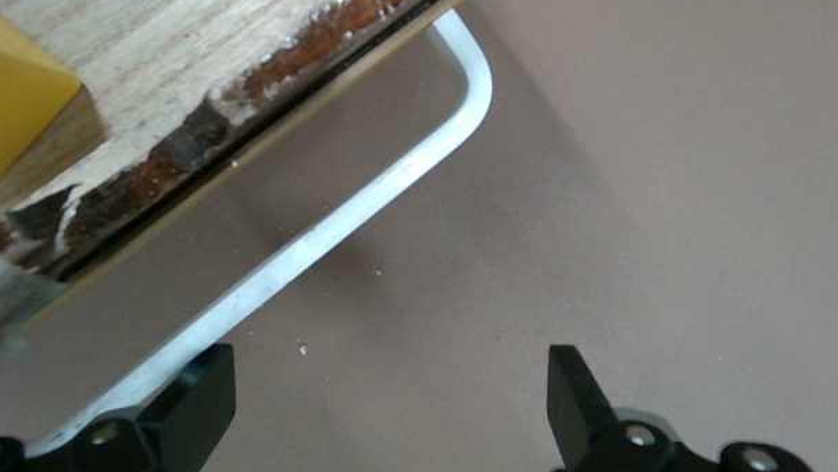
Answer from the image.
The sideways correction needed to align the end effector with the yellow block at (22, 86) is 8 cm left.
